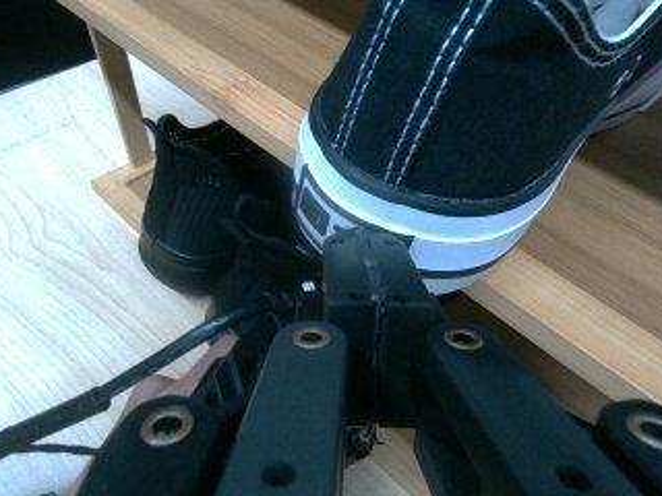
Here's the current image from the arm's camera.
(1) camera to pixel x=468, y=81 distance pls
Report lengths in inches.
Solution: 4.3 in
(2) Could you estimate how far pixel x=38, y=286 is from the camera? Report lengths in inches.
Solution: 12.5 in
(3) Camera distance of pixel x=170, y=271? Report lengths in inches.
Solution: 11.7 in
(4) Judging from the image, how far is pixel x=276, y=292 from pixel x=32, y=257? Report lengths in inches.
Solution: 9.6 in
(5) Which has the larger distance to the camera, pixel x=584, y=234 or pixel x=32, y=257?
Solution: pixel x=32, y=257
(6) Pixel x=276, y=292 — depth? Report lengths in inches.
Solution: 7.7 in
